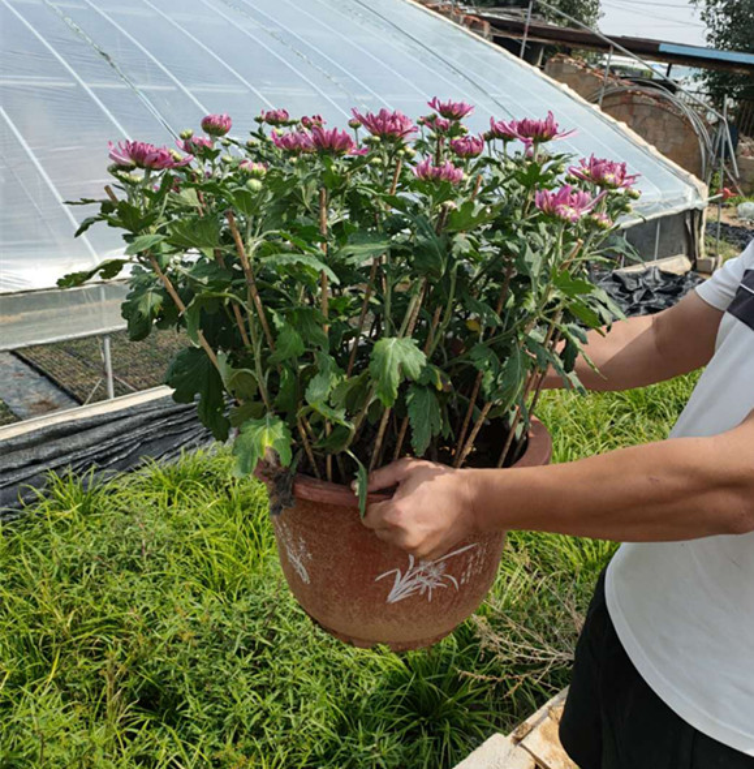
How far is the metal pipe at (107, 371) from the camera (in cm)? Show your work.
Edges: (104, 335), (111, 399)
Actual size ~ 29.4 cm
Apparent size = sqrt((111 - 104)**2 + (399 - 335)**2) = 64 px
Focal length ~ 710 px
Depth = focal length * actual size / apparent size = 710 * 29.4 / 64 = 326.2 cm
